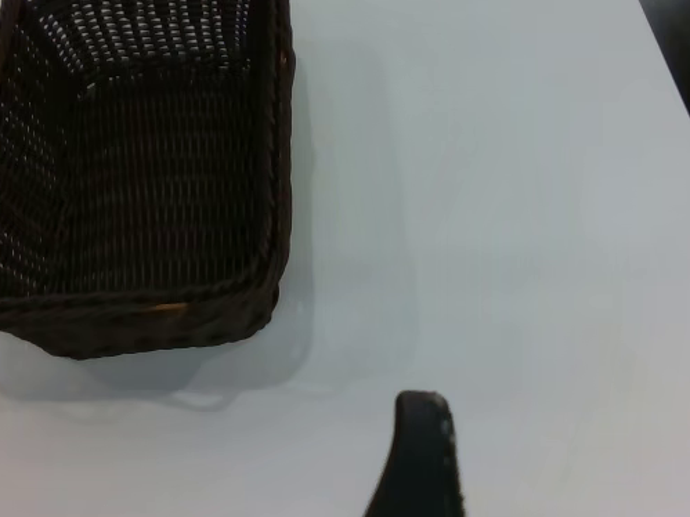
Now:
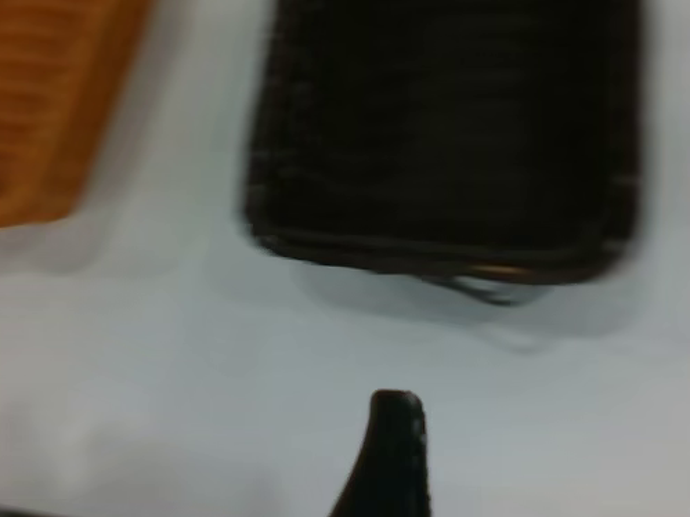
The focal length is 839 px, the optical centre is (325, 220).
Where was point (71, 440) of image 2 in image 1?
out of view
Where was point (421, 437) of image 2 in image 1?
on the gripper
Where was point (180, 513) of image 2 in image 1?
out of view
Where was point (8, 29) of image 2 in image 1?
out of view
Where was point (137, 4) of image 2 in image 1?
out of view
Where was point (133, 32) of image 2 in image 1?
out of view
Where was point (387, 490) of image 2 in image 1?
on the gripper
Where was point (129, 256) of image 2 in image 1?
out of view
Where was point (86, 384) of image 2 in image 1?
out of view
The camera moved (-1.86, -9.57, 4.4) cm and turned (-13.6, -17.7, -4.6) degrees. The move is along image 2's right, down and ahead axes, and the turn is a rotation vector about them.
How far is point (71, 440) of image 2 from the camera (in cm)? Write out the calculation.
Match in image 1: out of view, so can't triangulate
Depth ~ 56.1 cm
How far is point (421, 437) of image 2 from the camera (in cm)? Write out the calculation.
Match in image 1: it moves with the camera, so can't triangulate
Depth ~ 10.9 cm
